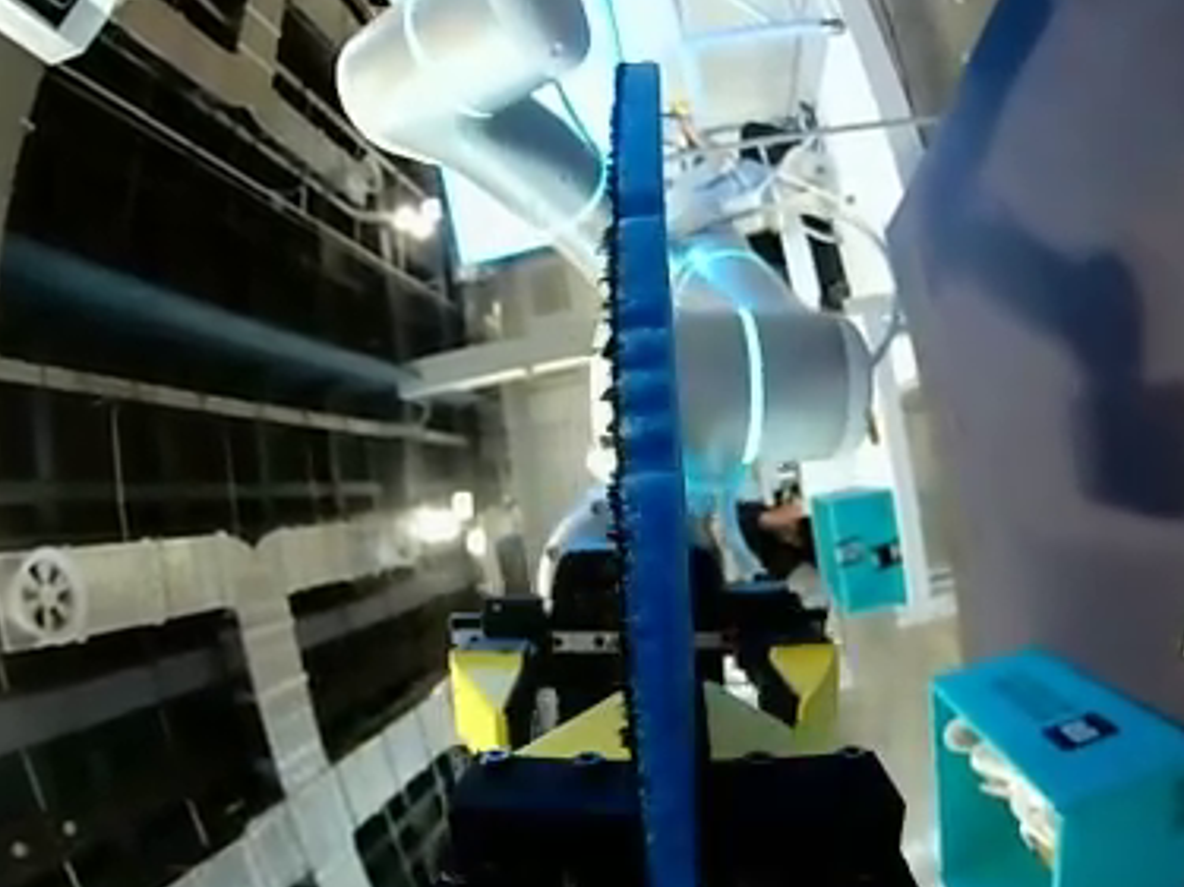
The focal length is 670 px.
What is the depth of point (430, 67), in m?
0.388
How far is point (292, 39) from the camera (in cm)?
490.5
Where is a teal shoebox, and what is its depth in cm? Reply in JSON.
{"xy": [860, 560], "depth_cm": 154.8}
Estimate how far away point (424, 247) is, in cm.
729.9
